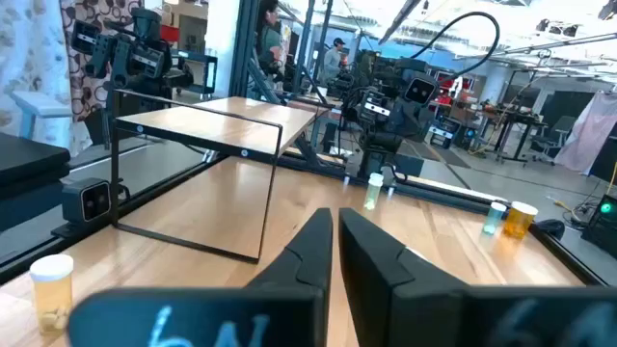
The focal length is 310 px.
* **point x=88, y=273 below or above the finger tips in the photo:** Below.
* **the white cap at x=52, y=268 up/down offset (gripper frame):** Down by 10.3 cm.
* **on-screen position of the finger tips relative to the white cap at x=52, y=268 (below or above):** Above.
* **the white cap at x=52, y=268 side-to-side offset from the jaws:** Left by 21.4 cm.
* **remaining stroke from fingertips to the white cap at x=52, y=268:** 10.7 cm.
